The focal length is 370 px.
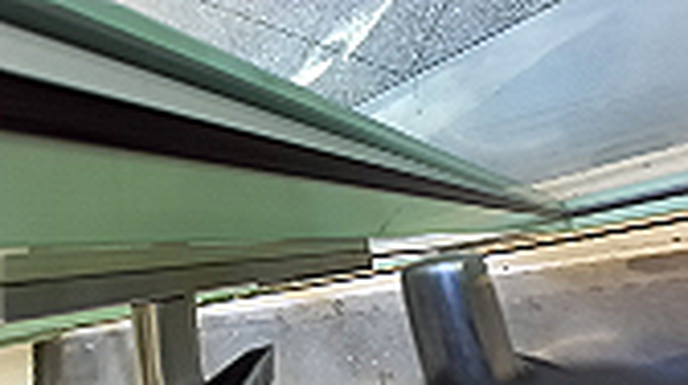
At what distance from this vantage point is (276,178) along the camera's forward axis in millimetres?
159

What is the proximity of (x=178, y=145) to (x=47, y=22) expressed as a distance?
4.4 centimetres

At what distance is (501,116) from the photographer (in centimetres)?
106.4

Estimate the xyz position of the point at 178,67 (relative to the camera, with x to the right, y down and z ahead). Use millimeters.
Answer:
(-55, -42, 123)

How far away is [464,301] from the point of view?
11.8 cm

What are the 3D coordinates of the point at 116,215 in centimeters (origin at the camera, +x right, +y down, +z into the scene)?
(-9.6, 1.0, 15.8)

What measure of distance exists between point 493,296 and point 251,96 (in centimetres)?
11.7

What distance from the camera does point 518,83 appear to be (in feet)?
3.41

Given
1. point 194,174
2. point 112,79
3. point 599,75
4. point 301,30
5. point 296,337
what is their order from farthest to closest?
point 296,337 → point 301,30 → point 599,75 → point 194,174 → point 112,79

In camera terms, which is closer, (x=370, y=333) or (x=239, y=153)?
(x=239, y=153)

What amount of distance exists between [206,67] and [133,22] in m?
0.02

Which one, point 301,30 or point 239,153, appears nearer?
point 239,153

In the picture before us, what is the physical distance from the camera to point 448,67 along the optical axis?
117.2cm

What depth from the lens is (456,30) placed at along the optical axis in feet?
3.81

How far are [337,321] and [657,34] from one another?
1.28 metres

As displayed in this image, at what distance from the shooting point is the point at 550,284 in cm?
96.7

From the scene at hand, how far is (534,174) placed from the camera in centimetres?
100.2

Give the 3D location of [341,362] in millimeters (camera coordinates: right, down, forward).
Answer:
(-3, 646, 1402)

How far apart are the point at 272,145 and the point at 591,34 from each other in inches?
43.42

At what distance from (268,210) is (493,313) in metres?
0.12

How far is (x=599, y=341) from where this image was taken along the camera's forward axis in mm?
894

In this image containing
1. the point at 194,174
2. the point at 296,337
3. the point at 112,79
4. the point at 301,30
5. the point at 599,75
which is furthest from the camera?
the point at 296,337
